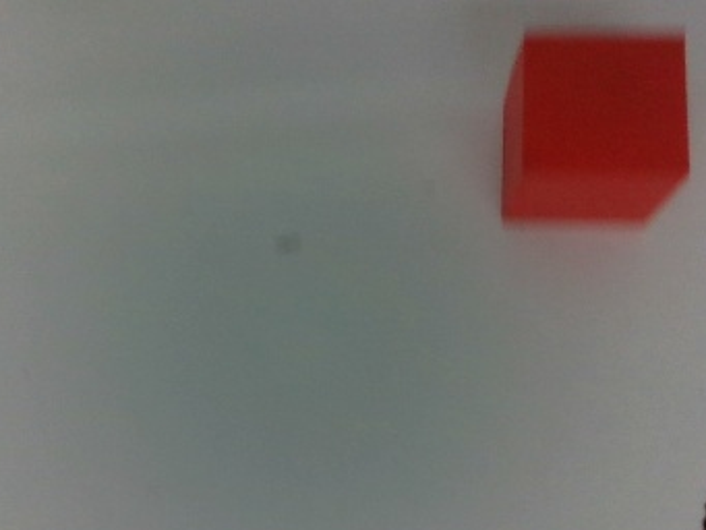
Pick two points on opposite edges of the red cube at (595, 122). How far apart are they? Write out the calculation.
Physical span ≈ 6.4 cm
Edges: (594, 222), (596, 31)
Span in the image = sqrt((596 - 594)^2 + (222 - 31)^2) = 191 px
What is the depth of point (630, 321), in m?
0.328
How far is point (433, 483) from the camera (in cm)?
32.5
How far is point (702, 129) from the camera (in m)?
0.335
